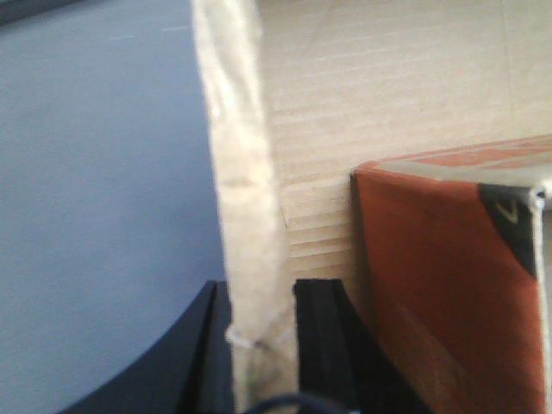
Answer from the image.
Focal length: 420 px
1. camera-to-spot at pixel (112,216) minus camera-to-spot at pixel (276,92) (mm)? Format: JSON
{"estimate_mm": 280}
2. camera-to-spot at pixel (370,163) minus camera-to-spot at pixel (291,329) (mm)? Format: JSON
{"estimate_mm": 148}
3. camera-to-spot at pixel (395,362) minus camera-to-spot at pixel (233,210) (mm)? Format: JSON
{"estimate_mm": 122}
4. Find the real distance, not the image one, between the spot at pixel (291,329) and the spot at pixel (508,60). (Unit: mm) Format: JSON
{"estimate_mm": 239}
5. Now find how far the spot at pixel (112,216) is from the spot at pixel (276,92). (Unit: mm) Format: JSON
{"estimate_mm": 349}
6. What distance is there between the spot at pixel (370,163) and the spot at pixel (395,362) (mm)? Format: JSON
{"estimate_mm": 97}
